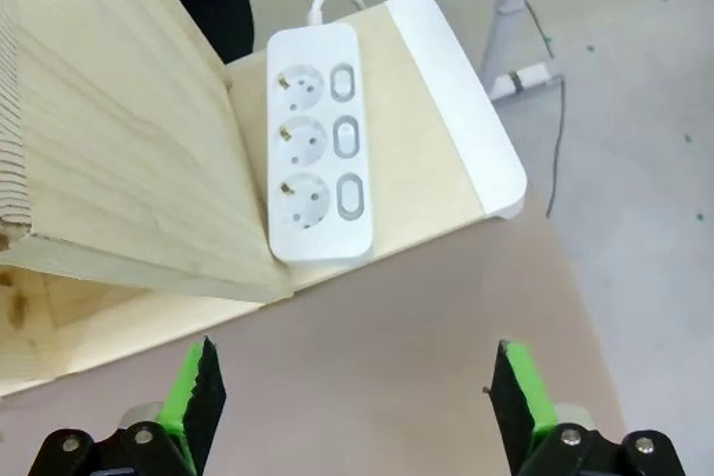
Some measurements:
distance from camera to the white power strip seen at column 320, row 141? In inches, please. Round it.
Close to 14 inches.
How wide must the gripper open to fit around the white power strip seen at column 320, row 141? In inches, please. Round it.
It measures about 3 inches.
